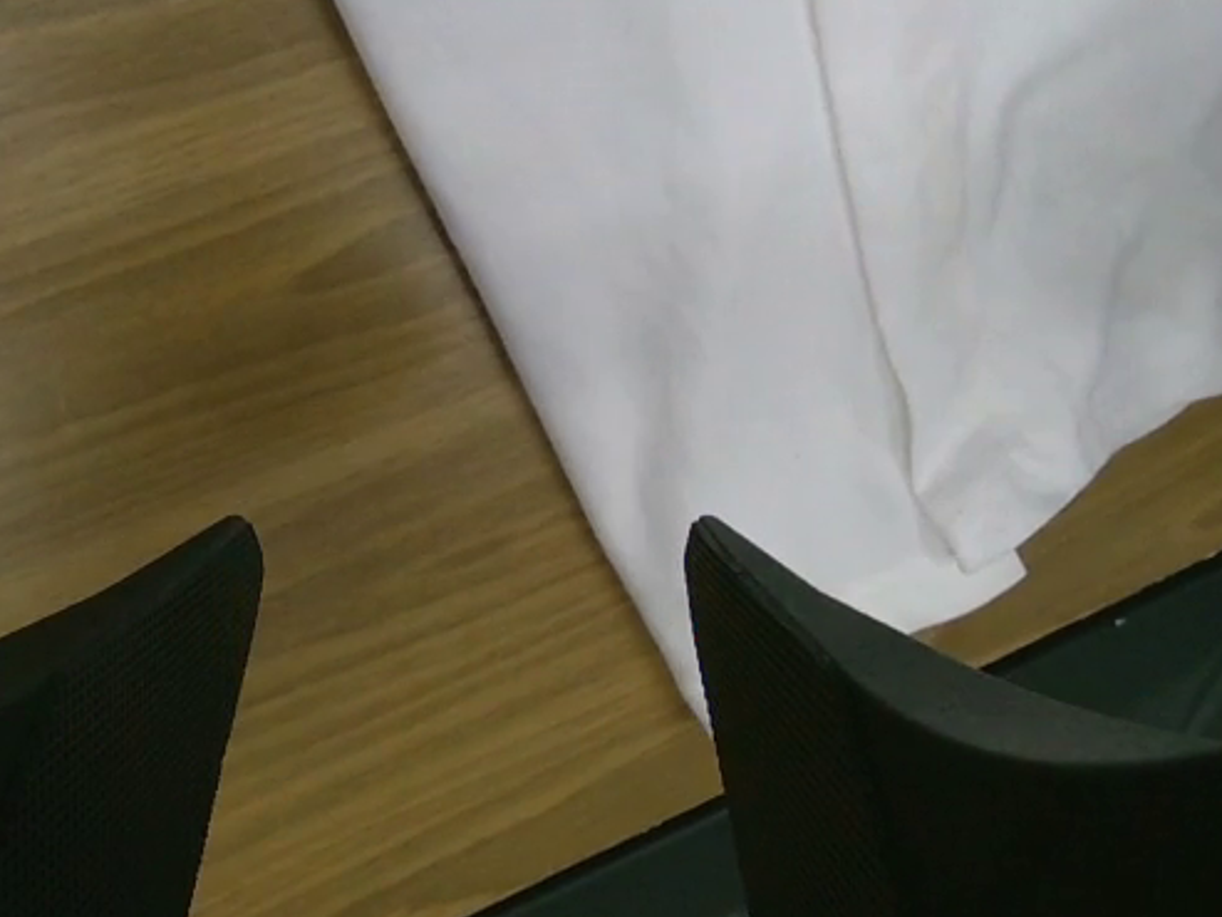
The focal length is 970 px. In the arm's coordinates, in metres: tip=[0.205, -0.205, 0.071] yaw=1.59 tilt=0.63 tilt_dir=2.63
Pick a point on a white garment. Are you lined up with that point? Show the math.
White garment: at (744, 92)
Spot straight below the gripper: (379, 415)
Error right in the image: about 0.078 m
Error up in the image: about 0.063 m
Image right, in the arm's axes = (cos(yaw), sin(yaw)) = (cos(1.59), sin(1.59)) = (-0.019, 1.000)
Image up, in the arm's axes = (-sin(yaw), cos(yaw)) = (-1.000, -0.019)
Move = error right * image right + error up * image up = 0.078 * (-0.019, 1.000) + 0.063 * (-1.000, -0.019) = (-0.064, 0.077) m
Target = tip + move = (0.205, -0.205) + (-0.064, 0.077) = (0.141, -0.128) m
Distance to move = sqrt((-0.064)^2 + 0.077^2) = 0.100 m
Lined up (within 0.02 m)? 0.100 >= 0.02, so no
